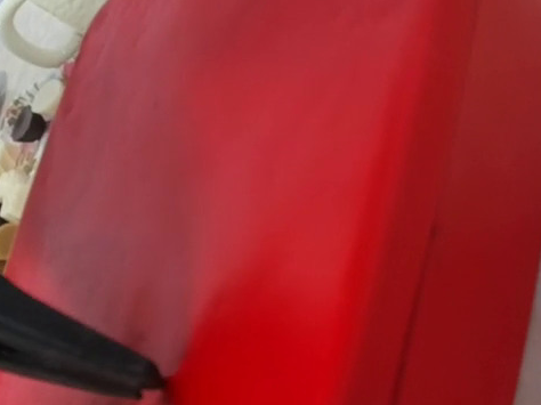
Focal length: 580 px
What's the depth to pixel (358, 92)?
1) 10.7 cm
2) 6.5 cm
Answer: 1
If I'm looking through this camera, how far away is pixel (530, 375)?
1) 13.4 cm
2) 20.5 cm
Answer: 1
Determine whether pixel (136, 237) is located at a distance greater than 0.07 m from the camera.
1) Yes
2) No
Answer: 1
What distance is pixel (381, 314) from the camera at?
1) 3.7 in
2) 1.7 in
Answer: 1
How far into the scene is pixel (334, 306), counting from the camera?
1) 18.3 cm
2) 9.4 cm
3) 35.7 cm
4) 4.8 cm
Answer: 2
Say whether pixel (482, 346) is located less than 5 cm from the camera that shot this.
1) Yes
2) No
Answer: 2
